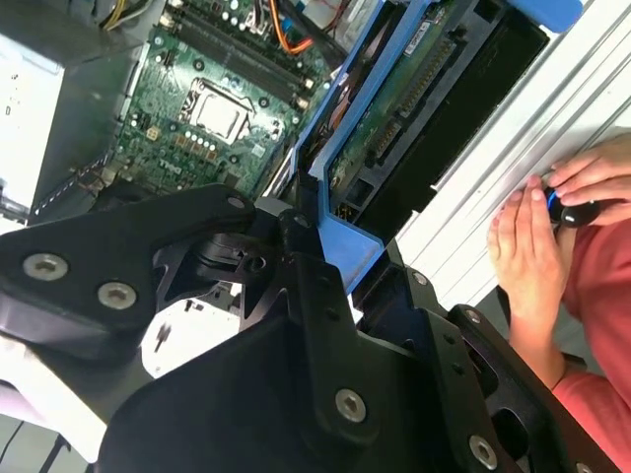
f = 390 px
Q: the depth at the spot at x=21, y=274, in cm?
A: 6 centimeters
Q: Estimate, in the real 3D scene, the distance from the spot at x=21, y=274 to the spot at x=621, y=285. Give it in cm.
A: 78 centimeters
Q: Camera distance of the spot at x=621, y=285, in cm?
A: 62 centimeters
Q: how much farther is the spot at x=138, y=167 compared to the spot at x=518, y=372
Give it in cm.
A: 36 centimeters
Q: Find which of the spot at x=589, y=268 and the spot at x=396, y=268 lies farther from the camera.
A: the spot at x=589, y=268
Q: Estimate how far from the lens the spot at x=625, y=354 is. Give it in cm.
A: 58 centimeters
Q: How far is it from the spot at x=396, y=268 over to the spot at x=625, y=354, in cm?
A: 65 centimeters
